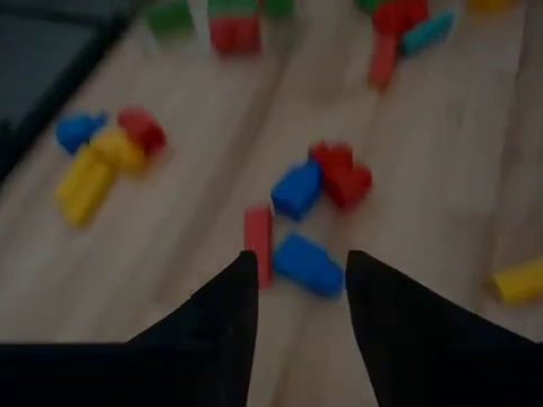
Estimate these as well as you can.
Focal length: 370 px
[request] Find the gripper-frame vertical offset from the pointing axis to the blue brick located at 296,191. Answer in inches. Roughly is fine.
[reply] Down 2 in
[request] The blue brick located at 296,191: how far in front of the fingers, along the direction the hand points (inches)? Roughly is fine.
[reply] Approx. 9 in
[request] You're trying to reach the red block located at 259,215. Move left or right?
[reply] Left
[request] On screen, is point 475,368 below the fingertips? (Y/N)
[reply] Y
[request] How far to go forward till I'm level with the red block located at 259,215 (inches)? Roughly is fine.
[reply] Approx. 9 in
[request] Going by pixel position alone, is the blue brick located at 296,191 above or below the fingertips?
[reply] Above
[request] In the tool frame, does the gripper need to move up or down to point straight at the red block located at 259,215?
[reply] Down
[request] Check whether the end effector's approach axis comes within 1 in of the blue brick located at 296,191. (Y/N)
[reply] N
